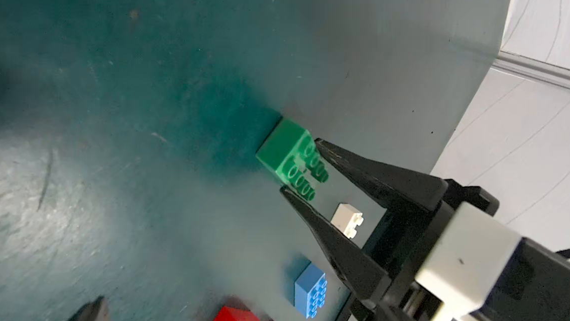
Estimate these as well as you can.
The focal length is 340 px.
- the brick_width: 0.032 m
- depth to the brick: 0.207 m
